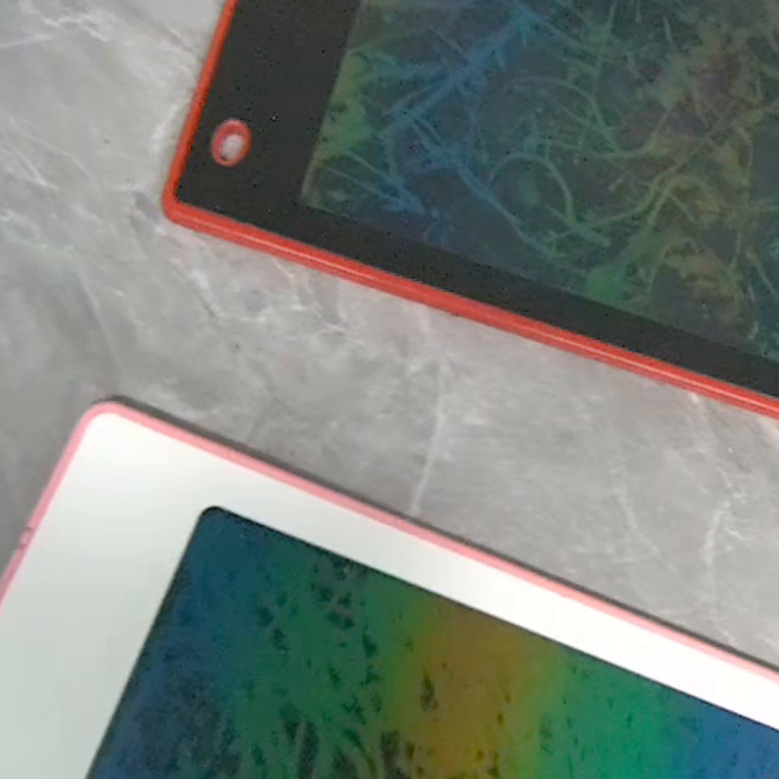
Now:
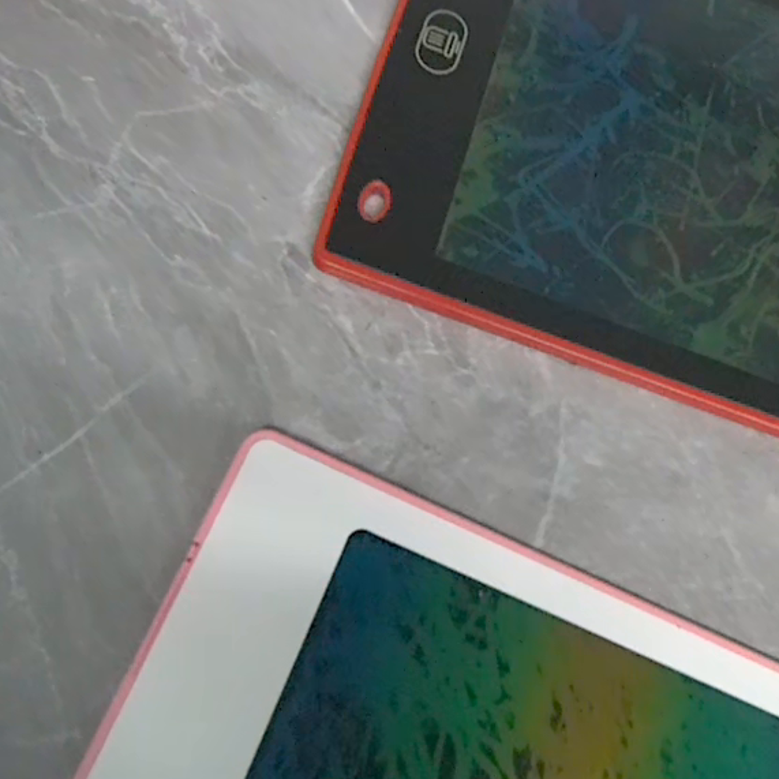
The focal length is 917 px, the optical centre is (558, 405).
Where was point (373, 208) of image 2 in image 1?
[229, 149]
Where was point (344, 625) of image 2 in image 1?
[195, 610]
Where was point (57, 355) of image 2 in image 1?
out of view
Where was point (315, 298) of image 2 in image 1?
[166, 252]
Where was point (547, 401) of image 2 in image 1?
[426, 357]
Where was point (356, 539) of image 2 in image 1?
[209, 517]
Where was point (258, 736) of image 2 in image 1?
[102, 729]
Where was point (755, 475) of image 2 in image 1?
[652, 429]
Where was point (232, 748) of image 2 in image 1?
[74, 744]
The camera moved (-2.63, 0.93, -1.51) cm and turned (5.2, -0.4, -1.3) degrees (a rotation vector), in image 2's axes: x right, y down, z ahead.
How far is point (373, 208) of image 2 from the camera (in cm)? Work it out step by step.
Same point in image 1: (229, 149)
Lens distortion: small, but non-square pixels can throw off triangulation
Depth ≈ 23.0 cm
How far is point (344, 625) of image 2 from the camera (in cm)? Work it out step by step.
Same point in image 1: (195, 610)
Lens distortion: small, but non-square pixels can throw off triangulation
Depth ≈ 19.3 cm
